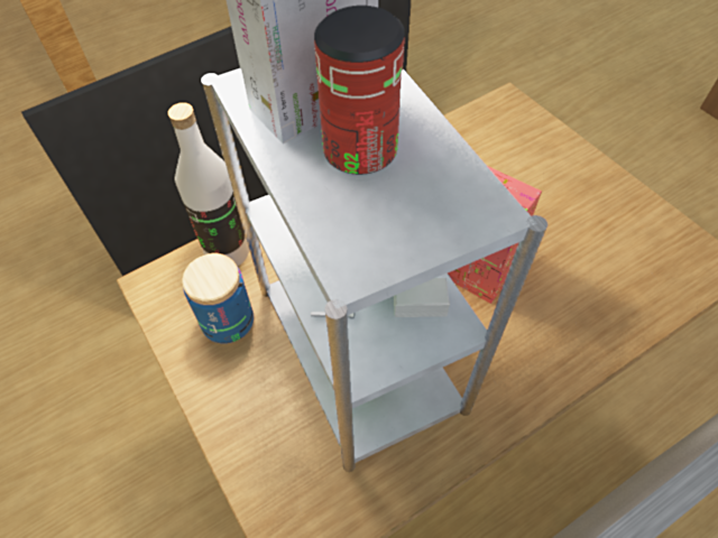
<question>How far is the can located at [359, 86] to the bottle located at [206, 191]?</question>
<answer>Best guess: 0.43 metres.</answer>
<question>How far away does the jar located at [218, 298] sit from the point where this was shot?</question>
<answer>Around 0.78 metres.</answer>
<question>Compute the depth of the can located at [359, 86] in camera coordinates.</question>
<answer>Estimated at 0.43 metres.</answer>
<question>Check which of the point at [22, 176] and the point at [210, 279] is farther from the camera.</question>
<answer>The point at [22, 176] is deeper.</answer>
